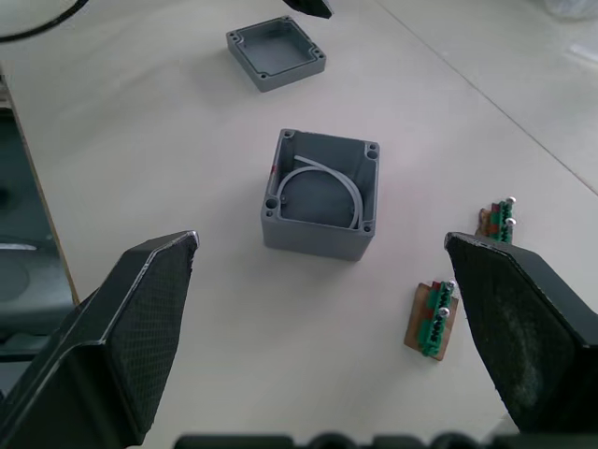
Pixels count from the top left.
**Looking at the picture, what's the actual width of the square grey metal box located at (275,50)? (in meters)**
0.071 m.

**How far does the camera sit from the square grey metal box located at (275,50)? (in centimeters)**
36.0 cm.

